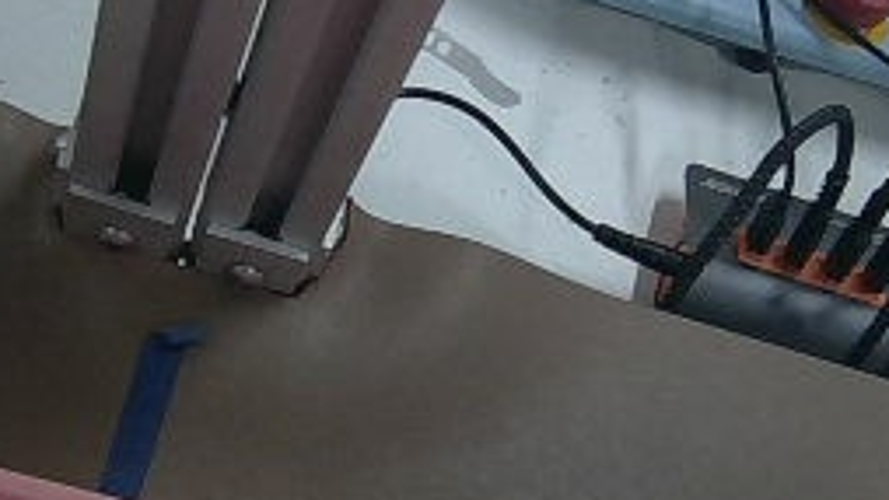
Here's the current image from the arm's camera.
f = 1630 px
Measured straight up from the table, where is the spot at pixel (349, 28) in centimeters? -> 11.4
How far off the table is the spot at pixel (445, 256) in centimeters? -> 0.0
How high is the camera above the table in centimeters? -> 37.7
